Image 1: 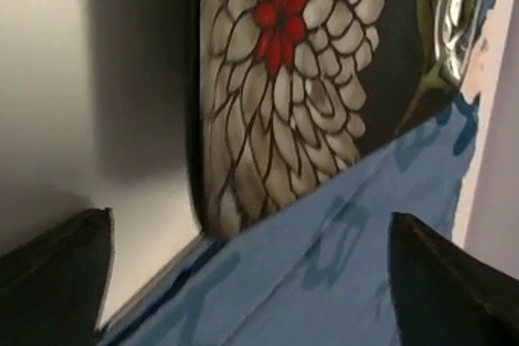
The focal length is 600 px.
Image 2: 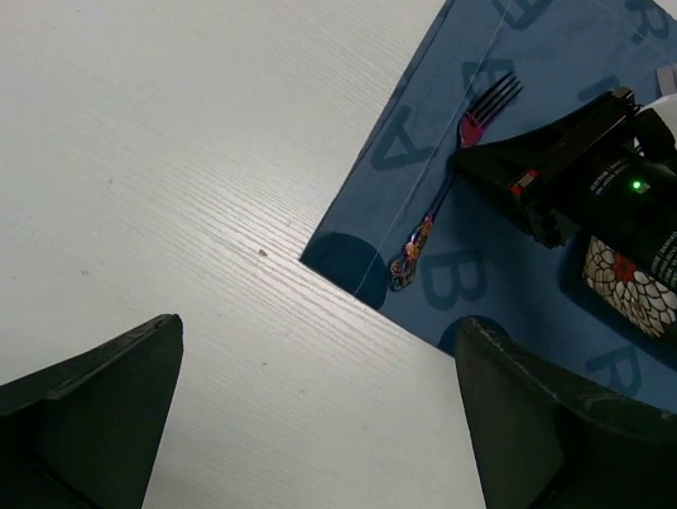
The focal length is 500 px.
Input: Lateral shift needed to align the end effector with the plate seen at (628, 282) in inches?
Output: right: 10.5
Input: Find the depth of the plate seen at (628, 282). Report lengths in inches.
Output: 17.3
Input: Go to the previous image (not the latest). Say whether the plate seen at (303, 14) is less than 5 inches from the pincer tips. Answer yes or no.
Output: yes
